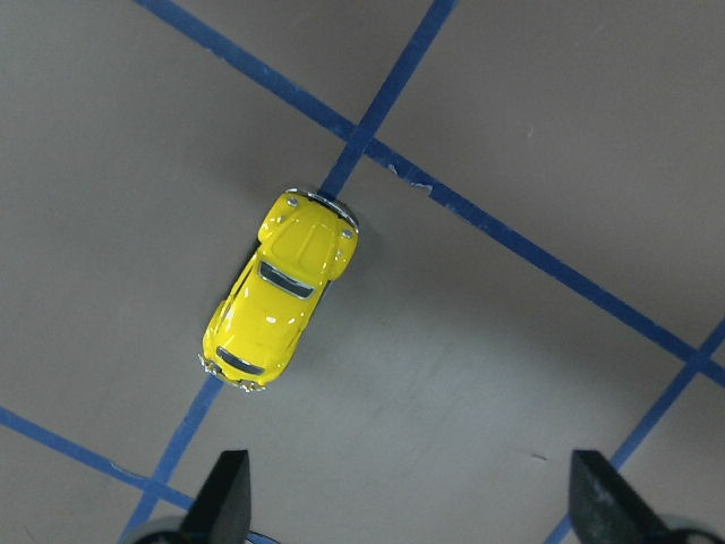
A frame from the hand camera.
<question>Give a pixel on the yellow beetle car, and its distance along the optical axis in millimeters. If it isn't there, say "skip".</question>
<answer>(281, 290), 257 mm</answer>
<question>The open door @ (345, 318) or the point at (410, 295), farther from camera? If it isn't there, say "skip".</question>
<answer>skip</answer>
